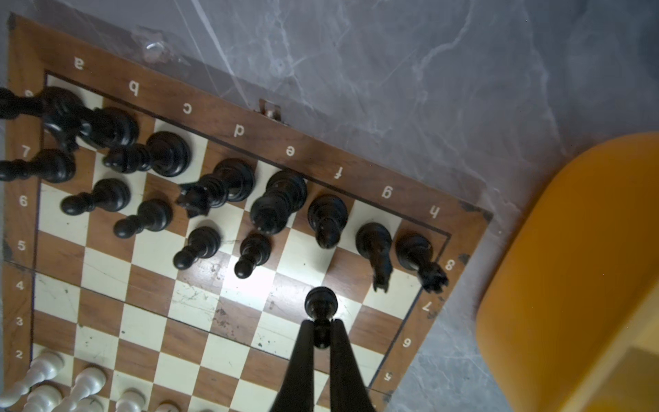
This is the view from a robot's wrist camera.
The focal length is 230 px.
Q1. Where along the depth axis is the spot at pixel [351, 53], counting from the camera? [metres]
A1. 0.114

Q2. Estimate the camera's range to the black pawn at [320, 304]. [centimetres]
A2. 10.4

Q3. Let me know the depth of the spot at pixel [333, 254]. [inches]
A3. 4.8

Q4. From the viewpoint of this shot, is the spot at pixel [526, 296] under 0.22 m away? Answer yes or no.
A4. yes

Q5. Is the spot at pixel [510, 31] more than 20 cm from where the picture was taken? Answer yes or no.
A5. no

